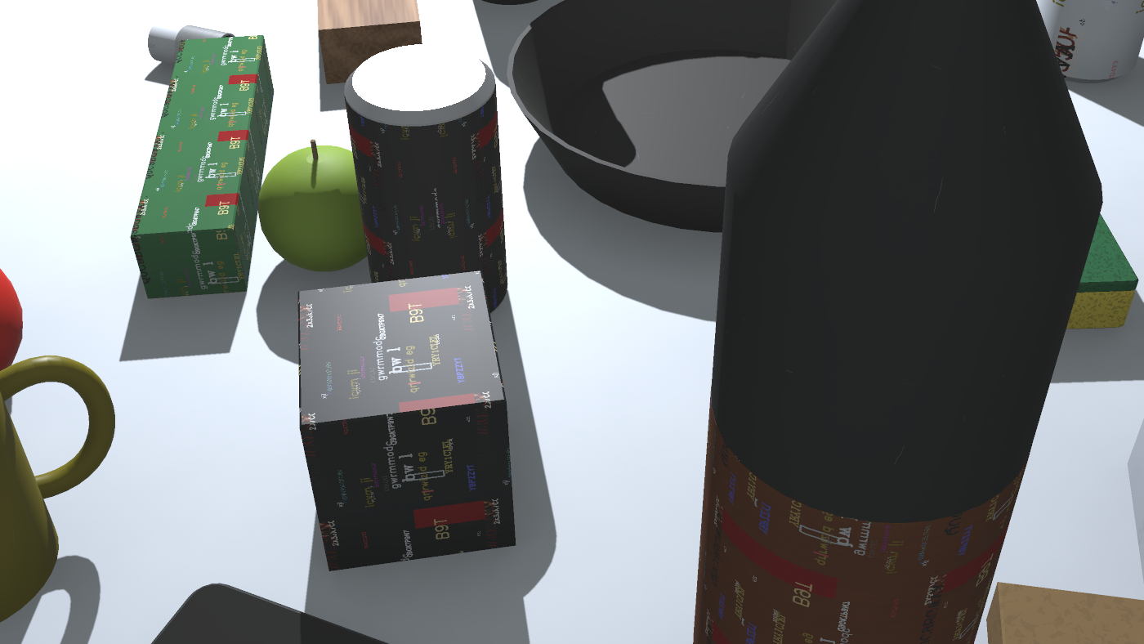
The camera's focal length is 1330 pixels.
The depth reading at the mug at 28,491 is 504 mm.
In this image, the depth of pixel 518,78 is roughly 739 mm.
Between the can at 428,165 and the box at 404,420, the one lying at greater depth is the can.
